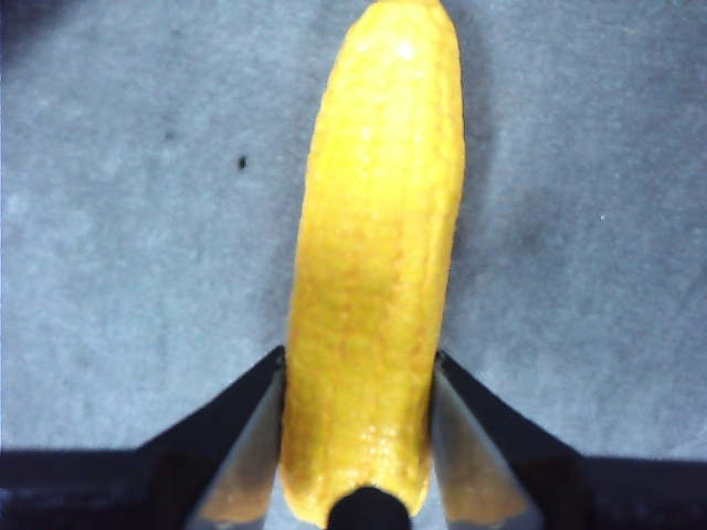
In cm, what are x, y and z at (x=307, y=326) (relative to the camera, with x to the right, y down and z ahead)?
(-1.3, 1.5, 11.5)

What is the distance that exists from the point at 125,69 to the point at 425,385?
0.420 ft

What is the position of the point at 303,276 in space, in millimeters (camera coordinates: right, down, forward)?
(-14, 3, 117)

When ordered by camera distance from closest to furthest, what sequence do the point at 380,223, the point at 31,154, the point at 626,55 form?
the point at 380,223 < the point at 626,55 < the point at 31,154

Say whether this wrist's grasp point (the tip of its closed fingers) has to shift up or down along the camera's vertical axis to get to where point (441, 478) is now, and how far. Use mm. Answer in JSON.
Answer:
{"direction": "down", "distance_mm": 22}

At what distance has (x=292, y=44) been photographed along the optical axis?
0.145 metres

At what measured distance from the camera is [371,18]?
11.6cm

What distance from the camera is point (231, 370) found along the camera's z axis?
0.506 feet

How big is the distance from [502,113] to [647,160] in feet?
0.134

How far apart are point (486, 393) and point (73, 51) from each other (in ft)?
0.509

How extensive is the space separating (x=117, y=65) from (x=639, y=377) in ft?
0.582

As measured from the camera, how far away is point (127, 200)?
154 mm

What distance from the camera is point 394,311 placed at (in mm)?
109

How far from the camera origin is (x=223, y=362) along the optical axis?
154mm

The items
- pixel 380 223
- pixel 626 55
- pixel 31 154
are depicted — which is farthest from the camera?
pixel 31 154

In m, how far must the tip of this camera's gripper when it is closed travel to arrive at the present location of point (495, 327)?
0.040

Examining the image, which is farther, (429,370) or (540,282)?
(540,282)

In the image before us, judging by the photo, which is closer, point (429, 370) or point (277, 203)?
point (429, 370)

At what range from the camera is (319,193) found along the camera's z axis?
4.50 inches

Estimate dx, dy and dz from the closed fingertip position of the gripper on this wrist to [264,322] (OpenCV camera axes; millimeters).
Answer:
(-30, -8, 18)

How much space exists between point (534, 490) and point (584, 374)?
69 mm

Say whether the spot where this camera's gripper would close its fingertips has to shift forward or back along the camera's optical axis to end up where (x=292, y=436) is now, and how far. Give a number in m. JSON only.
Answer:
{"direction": "back", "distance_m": 0.017}

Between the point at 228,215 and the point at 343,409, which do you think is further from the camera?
the point at 228,215

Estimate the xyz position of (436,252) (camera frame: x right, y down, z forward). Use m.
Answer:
(0.017, -0.003, 0.112)

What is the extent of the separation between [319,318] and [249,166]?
6.0 cm

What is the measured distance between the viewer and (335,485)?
0.110m

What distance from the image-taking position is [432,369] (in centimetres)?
11.9
